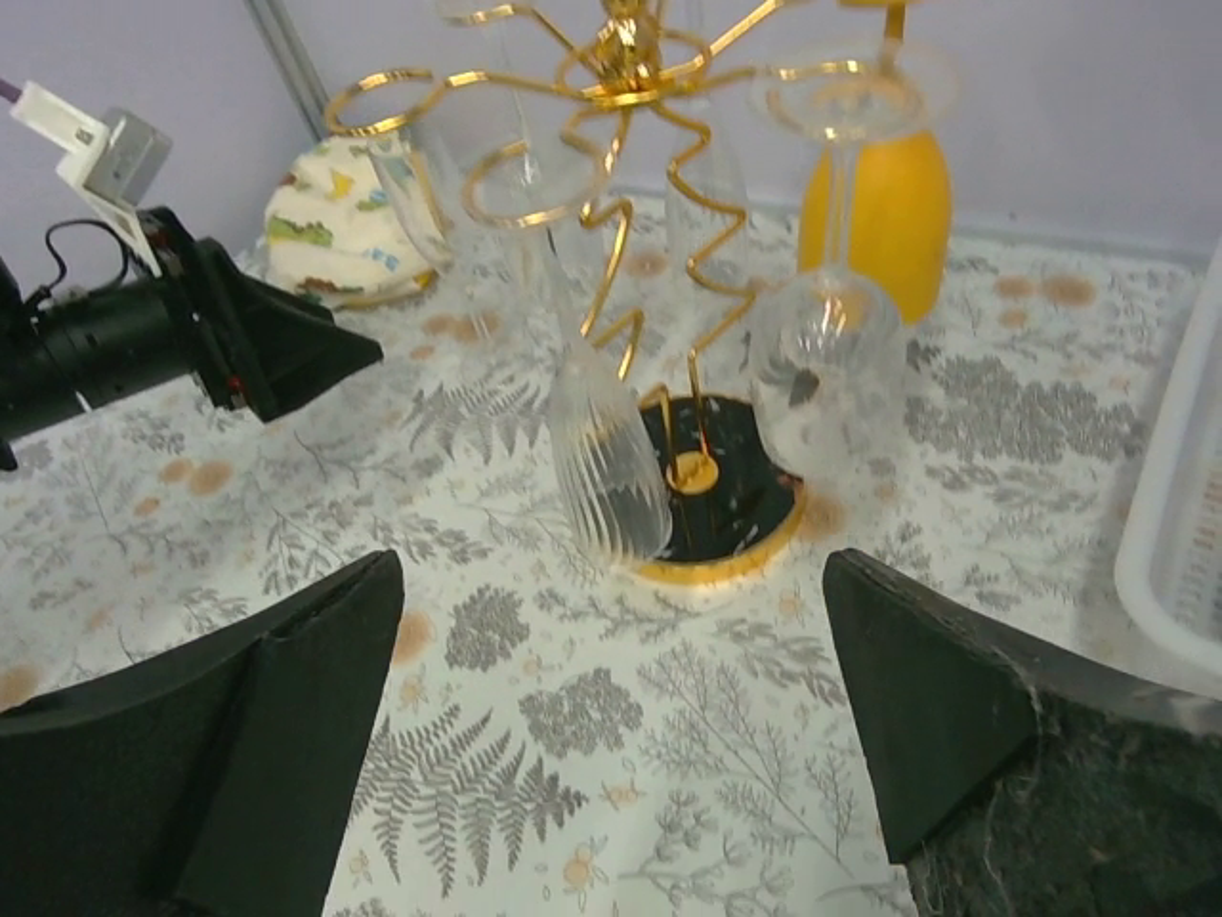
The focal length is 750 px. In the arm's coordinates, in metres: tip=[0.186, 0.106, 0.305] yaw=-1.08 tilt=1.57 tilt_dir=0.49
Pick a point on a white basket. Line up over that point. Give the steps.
White basket: at (1180, 583)
Going straight down, the gripper lands at: (727, 880)
Gap right in the image ≈ 0.274 m
Gap up in the image ≈ 0.141 m
Image right, in the arm's axes = (cos(yaw), sin(yaw)) = (cos(-1.08), sin(-1.08)) = (0.471, -0.882)
Image up, in the arm's axes = (-sin(yaw), cos(yaw)) = (0.882, 0.471)
Move = gap right * image right + gap up * image up = 0.274 * (0.471, -0.882) + 0.141 * (0.882, 0.471) = (0.253, -0.175) m
Goal = tip + move = (0.186, 0.106) + (0.253, -0.175) = (0.439, -0.069) m
Length of the move = sqrt(0.253^2 + (-0.175)^2) = 0.308 m
Lined up to begin with (within 0.02 m)? 0.308 >= 0.02, so no
